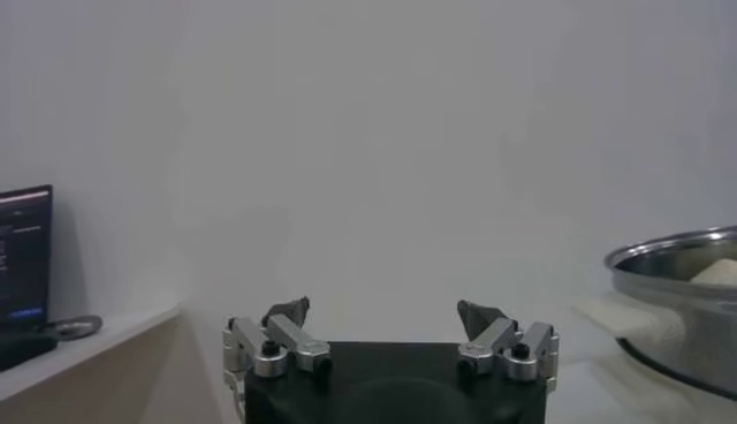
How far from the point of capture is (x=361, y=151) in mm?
653

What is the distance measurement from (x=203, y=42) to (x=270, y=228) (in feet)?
1.16

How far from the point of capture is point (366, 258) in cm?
65.6

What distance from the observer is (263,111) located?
0.67m

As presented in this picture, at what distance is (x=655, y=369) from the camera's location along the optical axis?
0.29 metres

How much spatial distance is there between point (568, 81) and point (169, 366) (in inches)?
34.14

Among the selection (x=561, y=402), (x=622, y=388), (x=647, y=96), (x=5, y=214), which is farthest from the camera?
(x=5, y=214)

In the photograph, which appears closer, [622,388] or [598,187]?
[622,388]

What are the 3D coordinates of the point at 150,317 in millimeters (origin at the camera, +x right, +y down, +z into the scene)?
(-361, 163, 623)

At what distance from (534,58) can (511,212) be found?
0.26 metres

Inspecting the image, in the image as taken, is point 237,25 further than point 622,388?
Yes

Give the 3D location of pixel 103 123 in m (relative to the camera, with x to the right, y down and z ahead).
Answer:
(-0.491, -0.174, 0.696)

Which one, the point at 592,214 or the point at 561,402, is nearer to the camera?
the point at 561,402

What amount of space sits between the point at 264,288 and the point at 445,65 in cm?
49.8

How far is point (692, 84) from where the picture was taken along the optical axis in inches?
24.45

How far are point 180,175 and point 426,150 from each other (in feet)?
1.45

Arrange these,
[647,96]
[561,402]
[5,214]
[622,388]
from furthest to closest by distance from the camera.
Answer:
[5,214] > [647,96] > [561,402] > [622,388]

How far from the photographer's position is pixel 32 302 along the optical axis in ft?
2.14

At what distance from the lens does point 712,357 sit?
25.3cm

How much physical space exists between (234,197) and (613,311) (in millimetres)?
584

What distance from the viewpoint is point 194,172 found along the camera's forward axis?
682 millimetres

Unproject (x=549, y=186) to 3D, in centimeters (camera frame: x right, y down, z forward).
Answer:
(30.2, -5.3, 63.0)

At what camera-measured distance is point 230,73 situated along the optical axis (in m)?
0.67
